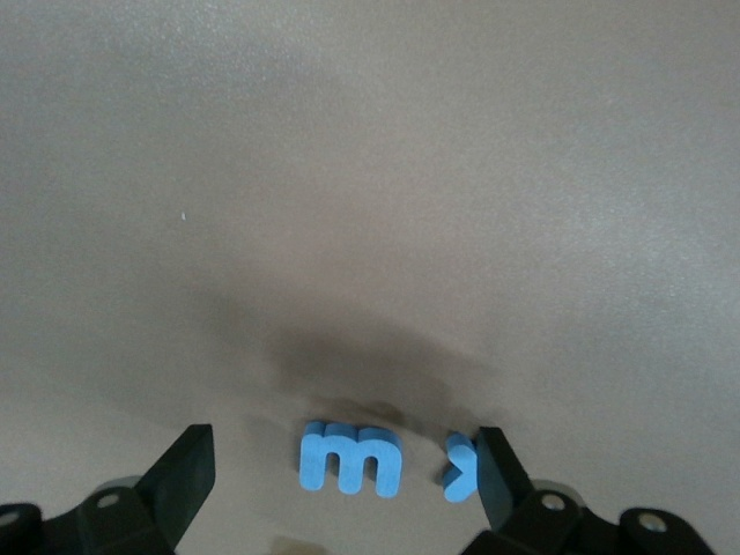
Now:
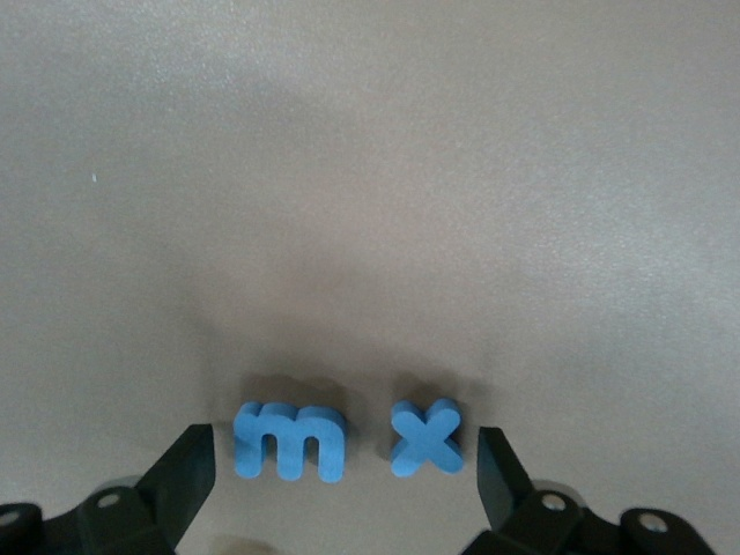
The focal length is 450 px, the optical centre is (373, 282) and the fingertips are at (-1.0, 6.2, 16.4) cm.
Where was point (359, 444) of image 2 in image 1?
[414, 465]
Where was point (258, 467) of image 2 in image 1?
[320, 481]
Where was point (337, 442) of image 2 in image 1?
[394, 462]
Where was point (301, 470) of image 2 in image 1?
[360, 485]
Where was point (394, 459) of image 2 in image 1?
[448, 486]
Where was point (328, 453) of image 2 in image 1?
[386, 472]
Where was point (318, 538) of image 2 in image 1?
[369, 544]
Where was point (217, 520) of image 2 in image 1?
[278, 524]
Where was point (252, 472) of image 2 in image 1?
[315, 485]
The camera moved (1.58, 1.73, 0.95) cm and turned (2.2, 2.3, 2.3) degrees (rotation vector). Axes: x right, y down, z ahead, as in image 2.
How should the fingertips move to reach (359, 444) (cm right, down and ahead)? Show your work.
Match in image 1: (414, 465)
Lens distortion: small
Corrected for the turn = (414, 465) rotated by (-2.2, -2.3, -2.3) degrees = (404, 483)
Shift in x = 404 − 359 = 45 px
Pixels from centre = 404 − 373 = 31 px
Depth = (focal length × move right − pixels from centre × move ahead) / shift = (450 × 1.58 − 31 × 0.95) / 45 = (711 − 29.45) / 45 = 681.55 / 45 = 15.1 cm
Right of the camera = (x − centre x) × depth / focal length = (359 − 373) × 15.1 / 450 = -0.5 cm
Down from the camera = (y − centre y) × depth / focal length = (444 − 282) × 15.1 / 450 = 5.4 cm
From the fingertips = (right, down, depth) − fingertips = (-0.5, 5.4, 15.1) − (-1.0, 6.2, 16.4) = (0.5, -0.8, -1.3) cm
Between the fingers? yes
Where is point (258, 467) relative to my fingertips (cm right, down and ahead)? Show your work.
Match in image 1: (320, 481)
Lens distortion: small
Corrected for the turn = (320, 481) rotated by (-2.2, -2.3, -2.3) degrees = (309, 506)
Shift in x = 309 − 258 = 51 px
Pixels from centre = 309 − 373 = -64 px
Depth = (focal length × move right − pixels from centre × move ahead) / shift = (450 × 1.58 − (-64) × 0.95) / 51 = (711 − (-60.8)) / 51 = 771.8 / 51 = 15.1 cm
Right of the camera = (x − centre x) × depth / focal length = (258 − 373) × 15.1 / 450 = -3.9 cm
Down from the camera = (y − centre y) × depth / focal length = (467 − 282) × 15.1 / 450 = 6.2 cm
From the fingertips = (right, down, depth) − fingertips = (-3.9, 6.2, 15.1) − (-1.0, 6.2, 16.4) = (-2.9, 0.0, -1.3) cm
Between the fingers? maybe
